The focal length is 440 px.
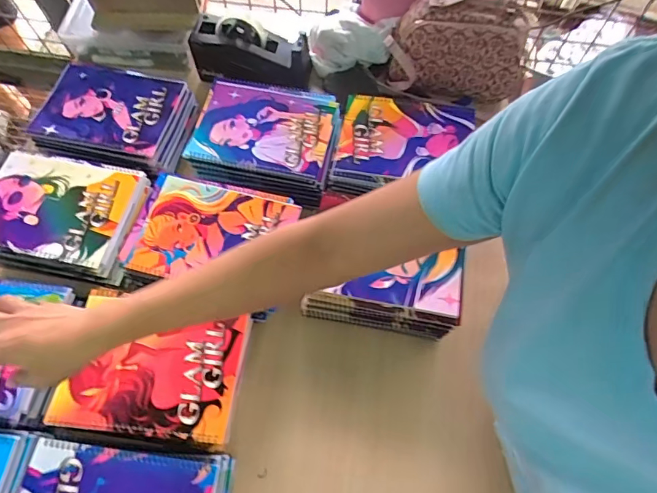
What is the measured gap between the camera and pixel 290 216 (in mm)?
608

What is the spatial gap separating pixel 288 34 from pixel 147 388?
903 millimetres

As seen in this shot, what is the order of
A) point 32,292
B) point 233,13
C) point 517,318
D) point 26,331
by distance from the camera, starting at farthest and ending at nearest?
point 233,13
point 32,292
point 26,331
point 517,318

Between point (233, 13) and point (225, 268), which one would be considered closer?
point (225, 268)

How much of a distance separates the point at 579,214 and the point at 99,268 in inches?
21.72

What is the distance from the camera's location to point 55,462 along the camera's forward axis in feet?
1.527

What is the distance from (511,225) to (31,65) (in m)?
1.377

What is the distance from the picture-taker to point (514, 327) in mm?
281

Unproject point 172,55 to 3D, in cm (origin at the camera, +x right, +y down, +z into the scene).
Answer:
(-29.8, -36.5, 83.2)

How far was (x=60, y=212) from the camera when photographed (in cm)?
60.2

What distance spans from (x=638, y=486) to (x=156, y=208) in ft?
1.912

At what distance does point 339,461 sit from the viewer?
1.830ft

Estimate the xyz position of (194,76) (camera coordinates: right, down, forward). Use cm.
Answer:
(-25.9, -32.8, 84.1)

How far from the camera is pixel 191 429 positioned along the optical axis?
0.477 m

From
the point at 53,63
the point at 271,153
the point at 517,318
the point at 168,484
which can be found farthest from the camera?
the point at 53,63

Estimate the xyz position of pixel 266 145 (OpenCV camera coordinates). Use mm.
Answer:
(-94, -152, 658)

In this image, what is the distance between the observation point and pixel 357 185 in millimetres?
652

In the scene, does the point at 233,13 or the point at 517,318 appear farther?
the point at 233,13

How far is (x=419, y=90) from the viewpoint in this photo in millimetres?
829

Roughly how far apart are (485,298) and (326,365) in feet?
0.846

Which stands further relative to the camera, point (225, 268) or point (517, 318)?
point (225, 268)

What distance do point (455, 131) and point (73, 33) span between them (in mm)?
721

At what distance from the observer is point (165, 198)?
2.016 ft
